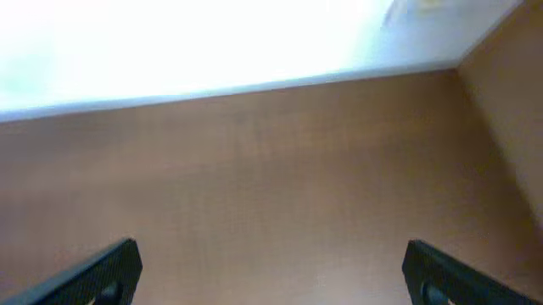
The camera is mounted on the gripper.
**I'm trying to tell which is farther from the camera, the surface at (140, 78) or the surface at (84, 255).**
The surface at (140, 78) is more distant.

**I'm trying to tell which is farther from the camera, the surface at (487, 61) or the surface at (216, 237).**
The surface at (487, 61) is more distant.

**Guess how far the white wall at (212, 42) is from the lens.**
I'd estimate 42.9 cm.

